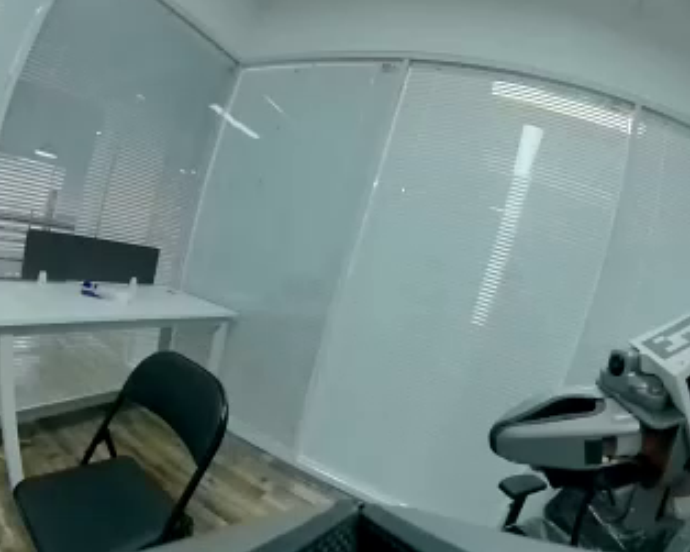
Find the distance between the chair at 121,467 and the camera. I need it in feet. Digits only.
2.6
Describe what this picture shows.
A room with glass partition walls and blinds, with a white table and a black folding chair on the left and grey and black equipment on the right.
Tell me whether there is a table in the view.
Yes, there is.
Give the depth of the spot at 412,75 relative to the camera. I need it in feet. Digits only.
5.5
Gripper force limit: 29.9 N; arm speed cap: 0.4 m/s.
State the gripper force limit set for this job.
The gripper force limit is 29.9 N.
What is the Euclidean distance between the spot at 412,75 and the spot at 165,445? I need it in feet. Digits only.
7.8
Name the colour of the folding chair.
The folding chair is black.
